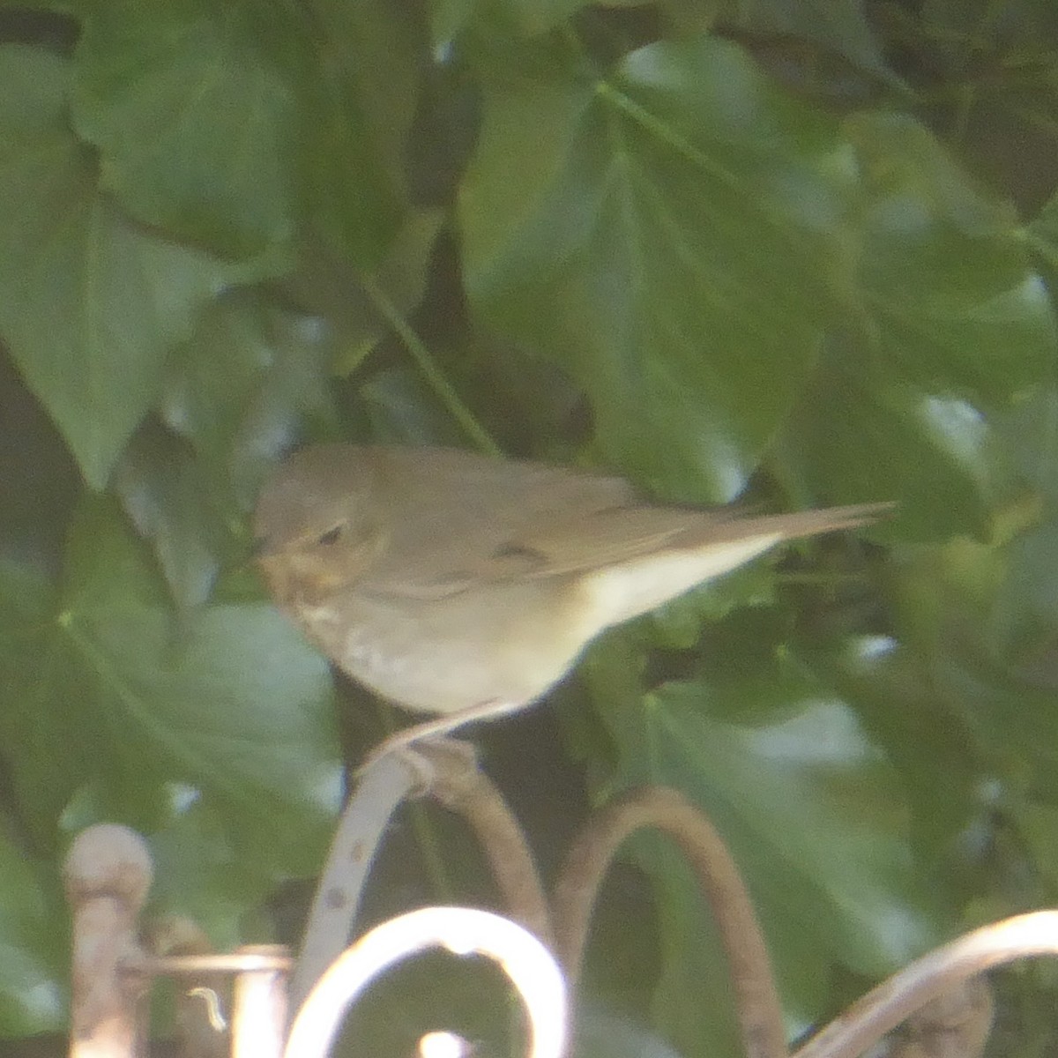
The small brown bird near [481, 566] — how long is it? close to 167 mm
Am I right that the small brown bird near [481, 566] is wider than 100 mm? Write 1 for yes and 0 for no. 0
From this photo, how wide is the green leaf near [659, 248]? About 95 mm, judging by the image.
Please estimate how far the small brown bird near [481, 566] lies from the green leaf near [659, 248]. Roughly 116 mm in a straight line.
